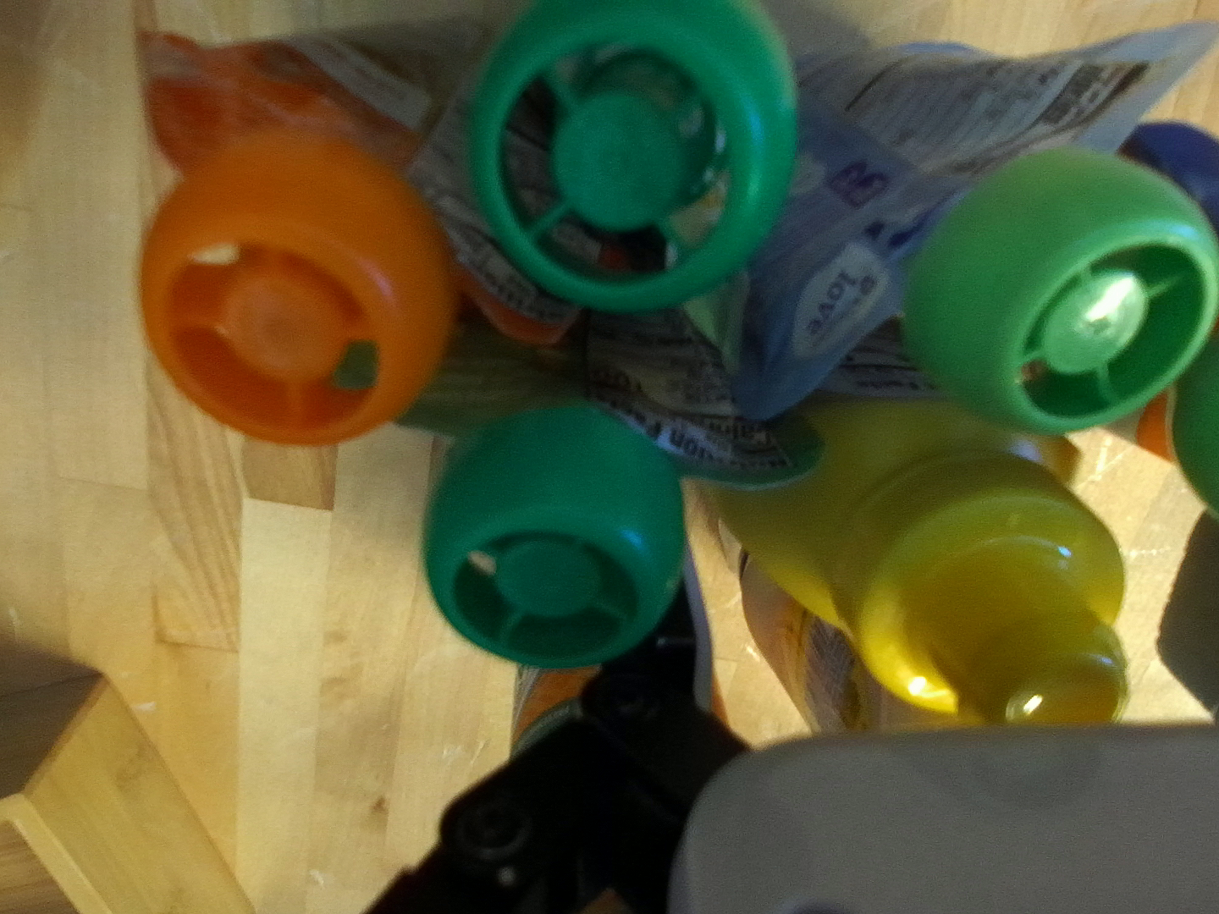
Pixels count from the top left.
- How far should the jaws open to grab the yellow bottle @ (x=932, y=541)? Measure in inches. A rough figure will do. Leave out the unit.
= 2
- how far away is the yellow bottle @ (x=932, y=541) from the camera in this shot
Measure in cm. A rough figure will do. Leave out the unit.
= 13
